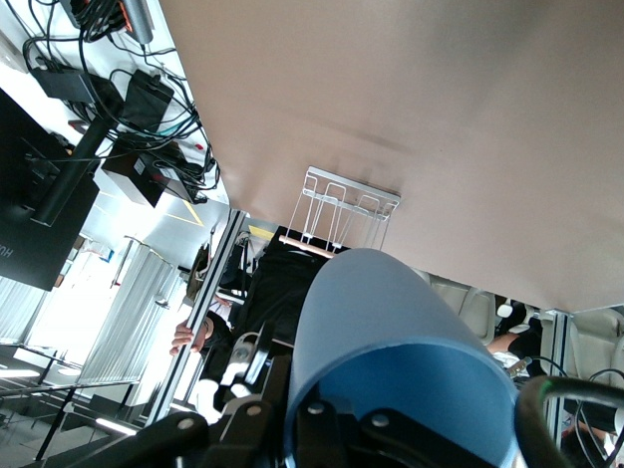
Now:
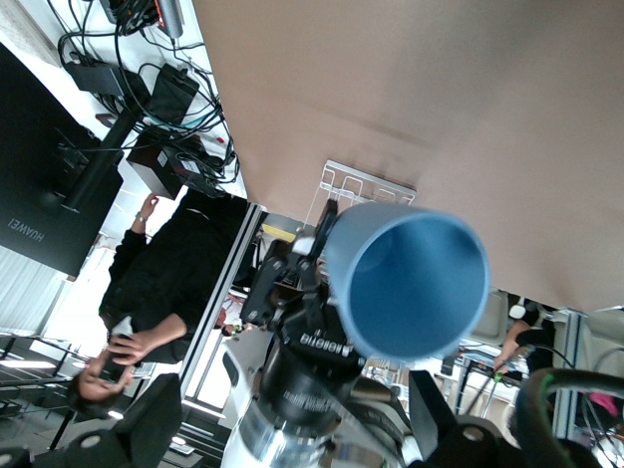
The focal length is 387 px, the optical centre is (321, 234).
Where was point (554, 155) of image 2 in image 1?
[539, 162]
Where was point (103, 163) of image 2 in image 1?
[74, 174]
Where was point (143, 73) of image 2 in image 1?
[114, 79]
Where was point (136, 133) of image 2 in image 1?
[110, 141]
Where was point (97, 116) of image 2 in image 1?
[69, 122]
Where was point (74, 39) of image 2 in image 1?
[39, 44]
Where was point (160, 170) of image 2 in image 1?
[138, 179]
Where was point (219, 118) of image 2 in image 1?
[197, 125]
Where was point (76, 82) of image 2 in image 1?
[43, 88]
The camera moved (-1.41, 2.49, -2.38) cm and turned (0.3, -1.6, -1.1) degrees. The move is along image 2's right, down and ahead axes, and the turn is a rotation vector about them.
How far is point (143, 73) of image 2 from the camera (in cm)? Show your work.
Match in image 1: (114, 79)
Lens distortion: small
With the camera's turn undone = (114, 79) rotated by (-0.3, 1.6, 1.1) degrees = (131, 80)
Parallax in x = 131 - 143 = -12 px
Pixels from centre = 131 - 321 = -190 px
Depth = (focal length * move right - pixels from centre * move ahead) / parallax = (387 * (-1.41) - (-190) * (-2.38)) / (-12) = (-545.67 - 452.2) / (-12) = -997.87 / (-12) = 83.2 cm
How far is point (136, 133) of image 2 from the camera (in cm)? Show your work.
Match in image 1: (110, 141)
Lens distortion: small
With the camera's turn undone = (110, 141) rotated by (-0.3, 1.6, 1.1) degrees = (126, 141)
Parallax in x = 126 - 136 = -10 px
Pixels from centre = 126 - 321 = -195 px
Depth = (focal length * move right - pixels from centre * move ahead) / parallax = (387 * (-1.41) - (-195) * (-2.38)) / (-10) = (-545.67 - 464.1) / (-10) = -1009.77 / (-10) = 101.0 cm
